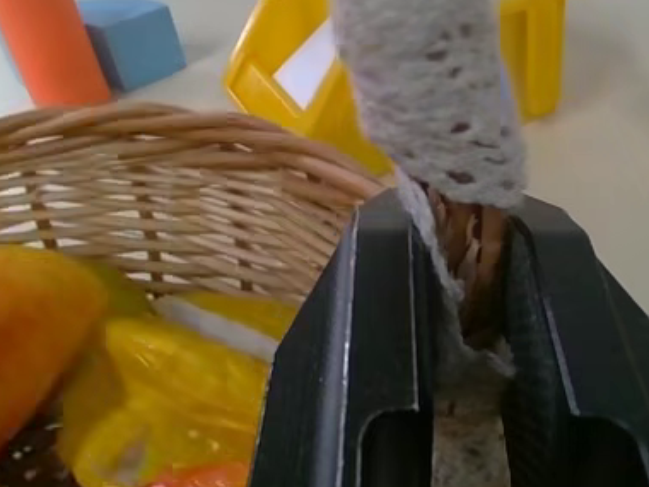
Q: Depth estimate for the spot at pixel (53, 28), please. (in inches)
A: roughly 16.6 in
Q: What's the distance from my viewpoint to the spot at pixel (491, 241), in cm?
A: roughly 7.0 cm
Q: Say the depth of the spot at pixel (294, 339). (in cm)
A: roughly 6.7 cm
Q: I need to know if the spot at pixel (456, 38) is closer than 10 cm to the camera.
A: yes
